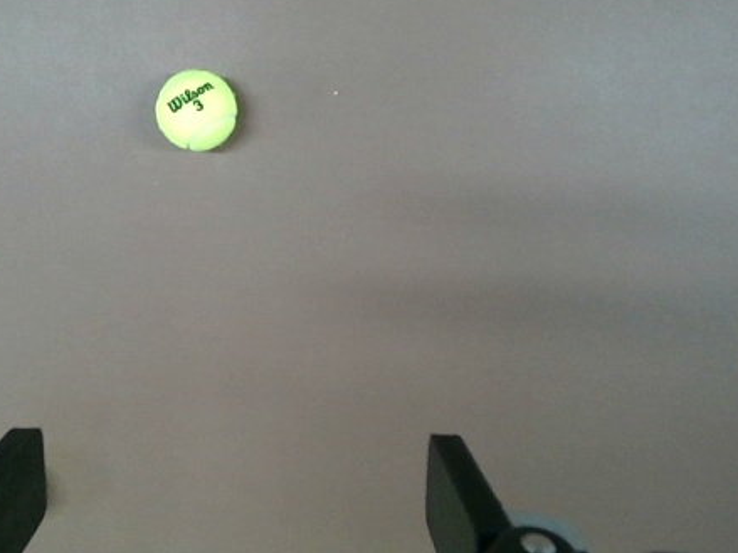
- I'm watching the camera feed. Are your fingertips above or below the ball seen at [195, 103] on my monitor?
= below
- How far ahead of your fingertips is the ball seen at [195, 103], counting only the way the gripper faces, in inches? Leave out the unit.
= 15.1
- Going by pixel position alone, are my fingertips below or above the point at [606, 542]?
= above
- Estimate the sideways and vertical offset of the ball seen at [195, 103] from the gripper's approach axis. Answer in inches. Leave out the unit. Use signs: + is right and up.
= [-2.3, 5.1]
